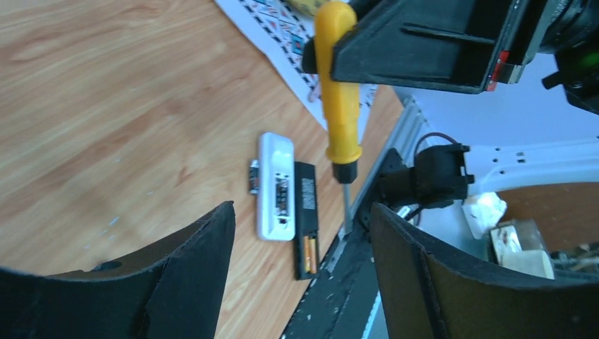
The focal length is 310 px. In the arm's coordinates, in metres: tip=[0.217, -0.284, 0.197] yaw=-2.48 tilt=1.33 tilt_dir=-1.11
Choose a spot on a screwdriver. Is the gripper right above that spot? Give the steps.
Screwdriver: pixel (337, 92)
Where the gripper would land: (172, 245)
Offset right in the image ≈ -0.010 m (measured parallel to the ground, though from here the point appears right of the landing spot)
Offset up in the image ≈ 0.044 m
Image right, in the arm's axes = (cos(yaw), sin(yaw)) = (cos(-2.48), sin(-2.48)) = (-0.789, -0.614)
Image up, in the arm's axes = (-sin(yaw), cos(yaw)) = (0.614, -0.789)
Move = offset right × image right + offset up × image up = -0.010 × (-0.789, -0.614) + 0.044 × (0.614, -0.789) = (0.035, -0.029) m
New position = tip + move = (0.217, -0.284) + (0.035, -0.029) = (0.252, -0.313) m
Distance to move = √(0.035² + (-0.029)²) = 0.045 m
Lined up (within 0.02 m)? 0.045 ≥ 0.02, so no
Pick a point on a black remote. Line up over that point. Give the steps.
Black remote: pixel (305, 208)
Where the gripper would land: (172, 245)
Offset right in the image ≈ 0.154 m
Offset up in the image ≈ 0.061 m
Image right, in the arm's axes = (cos(yaw), sin(yaw)) = (cos(-2.48), sin(-2.48)) = (-0.789, -0.614)
Image up, in the arm's axes = (-sin(yaw), cos(yaw)) = (0.614, -0.789)
Move = offset right × image right + offset up × image up = 0.154 × (-0.789, -0.614) + 0.061 × (0.614, -0.789) = (-0.084, -0.143) m
New position = tip + move = (0.217, -0.284) + (-0.084, -0.143) = (0.133, -0.427) m
Distance to move = √((-0.084)² + (-0.143)²) = 0.166 m
Lined up to begin with (within 0.02 m)? 0.166 ≥ 0.02, so no
